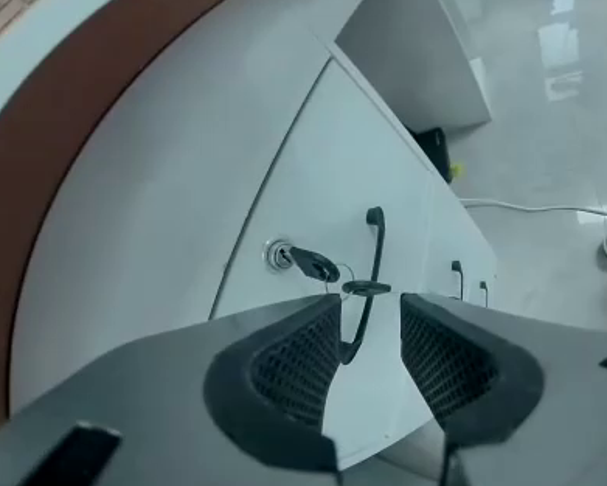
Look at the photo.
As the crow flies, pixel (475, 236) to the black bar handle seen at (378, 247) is 322 millimetres.
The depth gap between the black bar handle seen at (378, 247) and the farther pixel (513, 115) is 355 millimetres.
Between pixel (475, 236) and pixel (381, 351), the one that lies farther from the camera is pixel (475, 236).
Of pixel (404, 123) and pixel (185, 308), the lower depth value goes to pixel (185, 308).
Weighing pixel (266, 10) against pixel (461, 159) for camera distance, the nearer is pixel (266, 10).
